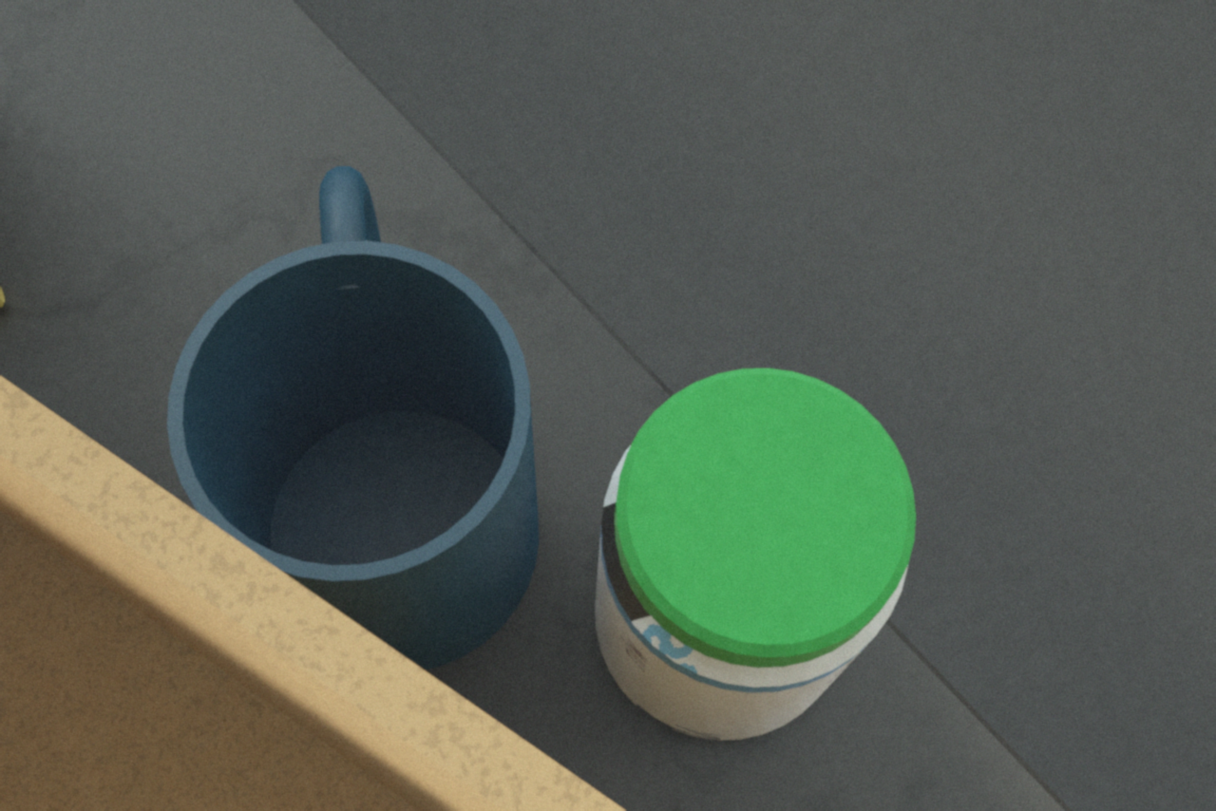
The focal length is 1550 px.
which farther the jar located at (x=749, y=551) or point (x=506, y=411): point (x=506, y=411)
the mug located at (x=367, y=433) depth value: 16.1 inches
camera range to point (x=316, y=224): 17.0 inches
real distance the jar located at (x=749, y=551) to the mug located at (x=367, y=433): 5.7 inches
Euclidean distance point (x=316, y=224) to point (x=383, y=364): 2.9 inches
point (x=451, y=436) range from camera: 16.1 inches
